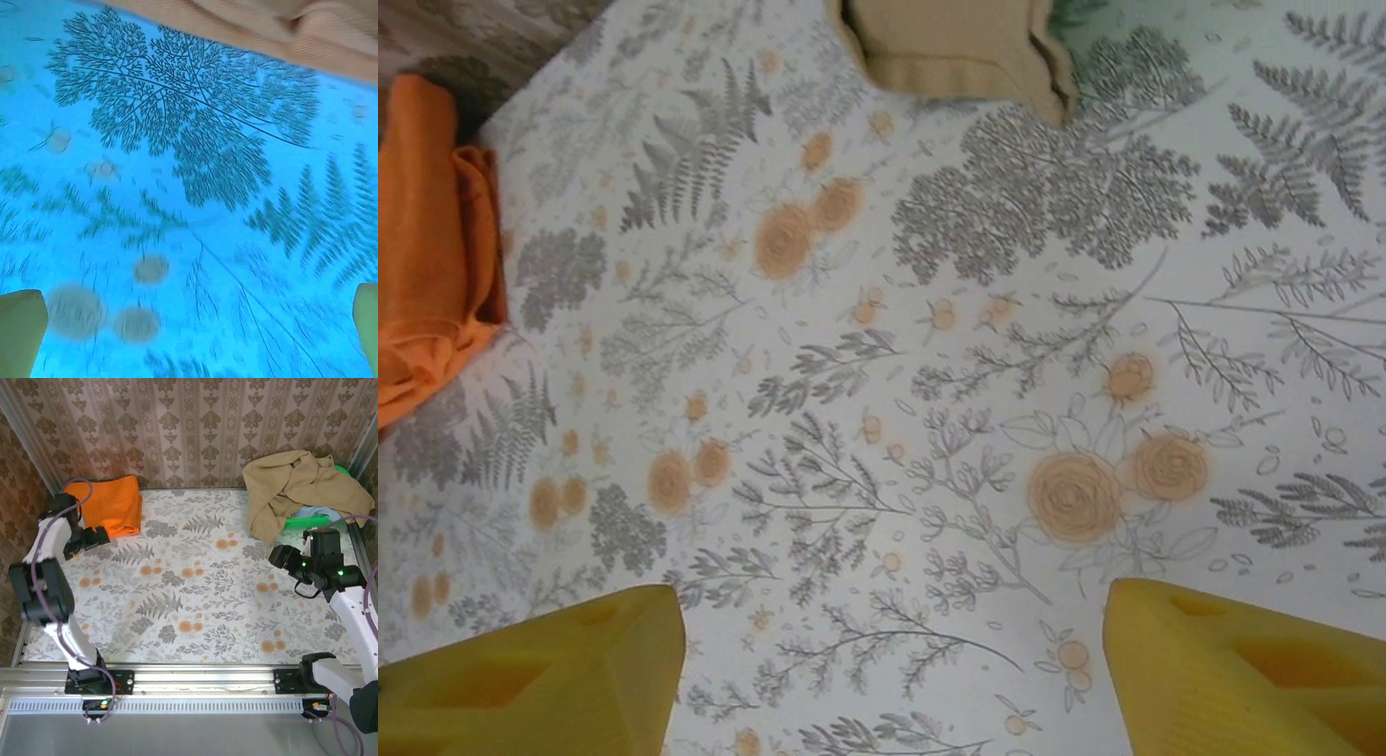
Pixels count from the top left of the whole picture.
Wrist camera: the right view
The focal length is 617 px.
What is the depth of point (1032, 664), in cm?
26.4
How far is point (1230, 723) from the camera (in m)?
0.062
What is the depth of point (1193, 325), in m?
0.244
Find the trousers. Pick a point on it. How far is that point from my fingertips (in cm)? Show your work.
Where the fingertips would meet: at (894, 611), depth ≈ 9.3 cm
Trousers: at (424, 252), depth ≈ 49.8 cm
Forward = object depth − fingertip depth = 49.8 − 9.3 = 40.5 cm
Right of the fingertips ≈ -38.0 cm
Down from the fingertips ≈ -13.8 cm
Distance = √(forward² + right² + down²) = √(40.5² + (-38.0)² + (-13.8)²) = 57.2 cm
